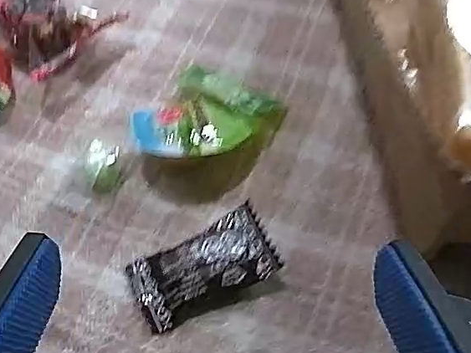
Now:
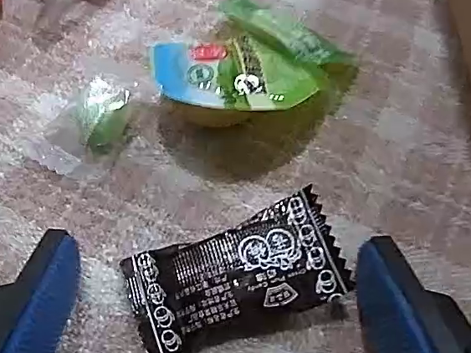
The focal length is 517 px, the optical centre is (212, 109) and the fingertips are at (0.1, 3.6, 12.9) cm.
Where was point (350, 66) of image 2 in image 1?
[280, 110]
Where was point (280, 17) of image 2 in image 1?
[224, 78]
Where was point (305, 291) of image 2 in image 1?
[250, 272]
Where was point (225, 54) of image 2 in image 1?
[182, 115]
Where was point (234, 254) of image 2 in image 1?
[199, 252]
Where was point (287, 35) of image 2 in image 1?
[228, 94]
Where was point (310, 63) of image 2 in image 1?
[245, 113]
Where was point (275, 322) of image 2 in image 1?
[234, 296]
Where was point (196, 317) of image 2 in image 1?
[178, 296]
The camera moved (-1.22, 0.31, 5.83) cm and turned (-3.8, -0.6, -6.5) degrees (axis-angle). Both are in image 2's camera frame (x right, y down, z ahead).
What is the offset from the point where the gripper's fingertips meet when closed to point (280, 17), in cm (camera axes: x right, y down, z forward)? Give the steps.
In image 1: (224, 78)
Lens distortion: small
Corrected for the turn = (224, 78) rotated by (3.8, 0.6, 6.5) degrees = (235, 45)
Parallax in x = 235 − 280 = -45 px
Pixels from centre = 235 − 212 = 23 px
Depth = (focal length × move right − pixels from centre × move ahead) ÷ parallax = (517 × (-1.22) − 23 × 5.83) ÷ (-45) = (-630.74 − 134.09) ÷ (-45) = -764.83 ÷ (-45) = 17.0 cm
Right of the camera = (x − centre x) × depth ÷ focal length = (280 − 212) × 17.0 ÷ 517 = 2.2 cm
Down from the camera = (y − centre y) × depth ÷ focal length = (17 − 109) × 17.0 ÷ 517 = -3.0 cm
From the fingertips = (right, down, depth) − fingertips = (2.2, -3.0, 17.0) − (0.1, 3.6, 12.9) = (2.1, -6.6, 4.1) cm
Would closing now pinch that exact spot? no
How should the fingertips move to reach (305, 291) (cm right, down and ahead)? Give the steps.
In image 1: (250, 272)
Lens distortion: large, but it mostly cancels out here
Corrected for the turn = (250, 272) rotated by (3.8, 0.6, 6.5) degrees = (238, 239)
Parallax in x = 238 − 305 = -67 px
Pixels from centre = 238 − 212 = 26 px
Depth = (focal length × move right − pixels from centre × move ahead) ÷ parallax = (517 × (-1.22) − 26 × 5.83) ÷ (-67) = (-630.74 − 151.58) ÷ (-67) = -782.32 ÷ (-67) = 11.7 cm
Right of the camera ≈ 2.2 cm
Down from the camera ≈ 4.4 cm
From the fingertips = (right, down, depth) − fingertips = (2.2, 4.4, 11.7) − (0.1, 3.6, 12.9) = (2.1, 0.8, -1.2) cm
Would closing now pinch that exact spot? maybe
